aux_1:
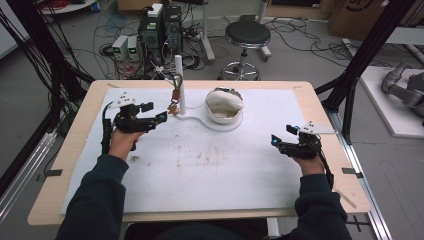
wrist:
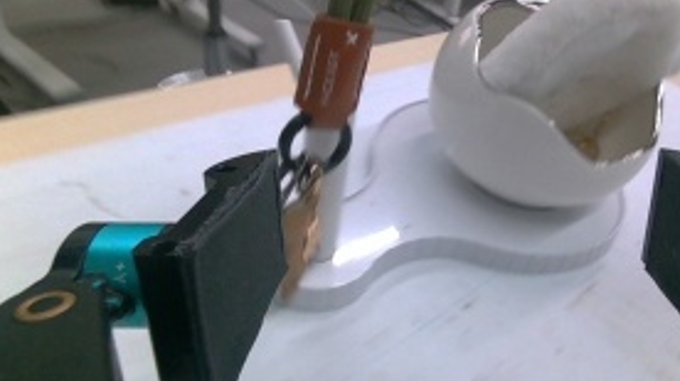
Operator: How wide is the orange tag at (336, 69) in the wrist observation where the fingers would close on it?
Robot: 2.2 centimetres
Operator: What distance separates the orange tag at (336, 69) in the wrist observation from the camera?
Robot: 18.8 centimetres
